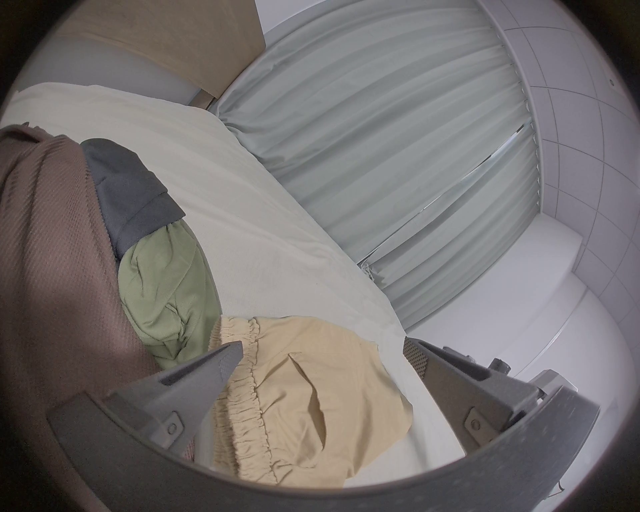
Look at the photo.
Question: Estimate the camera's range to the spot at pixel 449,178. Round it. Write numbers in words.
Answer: one hundred four centimetres

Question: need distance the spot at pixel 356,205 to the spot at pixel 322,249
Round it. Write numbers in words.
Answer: fifty-four centimetres

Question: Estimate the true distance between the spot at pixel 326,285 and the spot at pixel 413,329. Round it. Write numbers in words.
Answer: one hundred ninety-seven centimetres

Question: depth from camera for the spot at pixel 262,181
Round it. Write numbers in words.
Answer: sixty-six centimetres

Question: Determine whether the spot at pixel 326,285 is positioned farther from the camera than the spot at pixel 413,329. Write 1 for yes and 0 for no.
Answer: 0

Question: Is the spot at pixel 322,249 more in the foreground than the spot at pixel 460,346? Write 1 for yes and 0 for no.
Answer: 1

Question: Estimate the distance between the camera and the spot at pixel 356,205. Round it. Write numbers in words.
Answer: one hundred eleven centimetres

